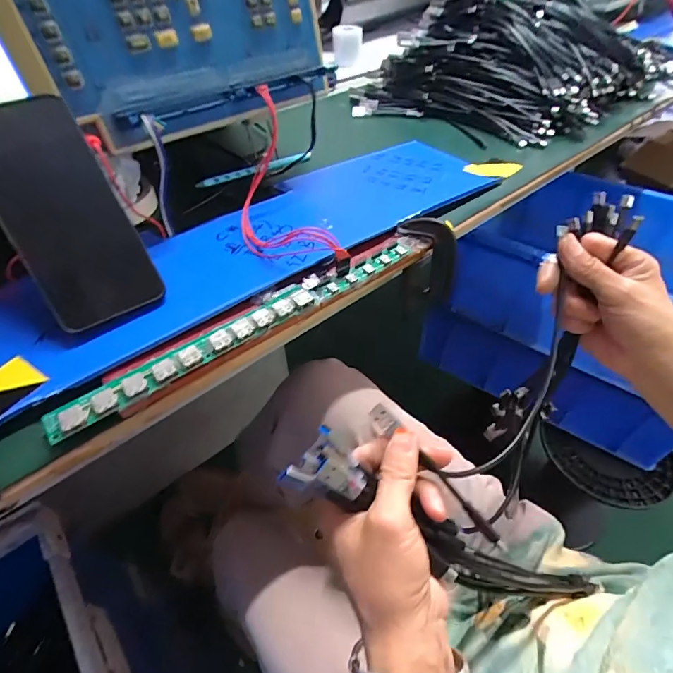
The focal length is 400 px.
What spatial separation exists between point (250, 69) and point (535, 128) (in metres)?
0.41

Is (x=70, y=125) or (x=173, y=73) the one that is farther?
(x=173, y=73)

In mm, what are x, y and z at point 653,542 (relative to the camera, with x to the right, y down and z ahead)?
(655, 425, 834)

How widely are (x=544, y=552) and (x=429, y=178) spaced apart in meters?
0.40

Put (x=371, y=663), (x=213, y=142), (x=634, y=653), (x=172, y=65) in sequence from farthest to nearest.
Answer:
1. (x=213, y=142)
2. (x=172, y=65)
3. (x=634, y=653)
4. (x=371, y=663)

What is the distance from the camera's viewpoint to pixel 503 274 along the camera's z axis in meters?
0.63

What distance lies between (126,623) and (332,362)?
501 mm

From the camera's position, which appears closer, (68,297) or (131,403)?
(131,403)

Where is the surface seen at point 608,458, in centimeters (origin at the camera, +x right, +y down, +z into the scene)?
(49.0, 22.1, 72.8)

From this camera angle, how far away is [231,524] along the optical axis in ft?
1.71

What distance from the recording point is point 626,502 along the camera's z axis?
2.241ft

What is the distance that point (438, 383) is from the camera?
0.82 metres

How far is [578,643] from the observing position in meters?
0.26

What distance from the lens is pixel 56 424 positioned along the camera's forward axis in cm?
25.1

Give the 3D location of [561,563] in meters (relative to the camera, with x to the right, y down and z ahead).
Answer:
(0.198, 0.200, 0.356)

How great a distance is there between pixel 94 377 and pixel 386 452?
0.20 meters

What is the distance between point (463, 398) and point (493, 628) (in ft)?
1.80

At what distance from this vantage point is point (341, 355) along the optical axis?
31.70 inches

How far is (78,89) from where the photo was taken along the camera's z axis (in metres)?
0.31

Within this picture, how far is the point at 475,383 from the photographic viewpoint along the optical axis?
2.647 ft

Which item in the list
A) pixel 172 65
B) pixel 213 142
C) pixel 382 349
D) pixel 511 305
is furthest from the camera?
pixel 382 349

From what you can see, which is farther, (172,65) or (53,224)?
(172,65)

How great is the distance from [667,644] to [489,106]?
2.077ft
